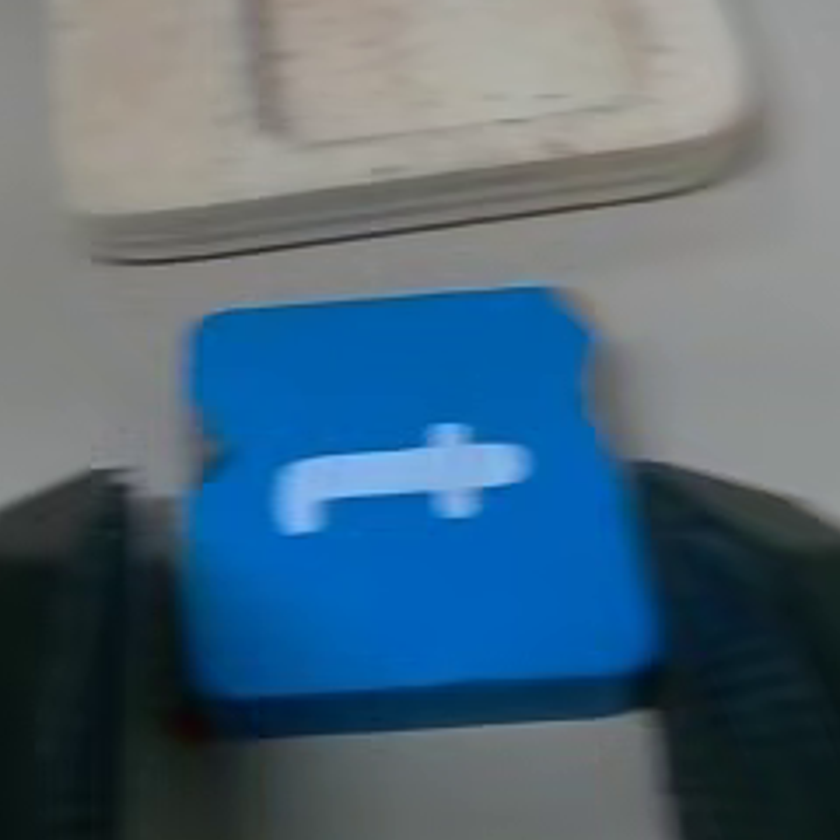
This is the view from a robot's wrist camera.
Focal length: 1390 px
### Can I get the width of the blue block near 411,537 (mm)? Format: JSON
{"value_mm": 29}

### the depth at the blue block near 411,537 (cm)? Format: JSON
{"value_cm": 9.1}

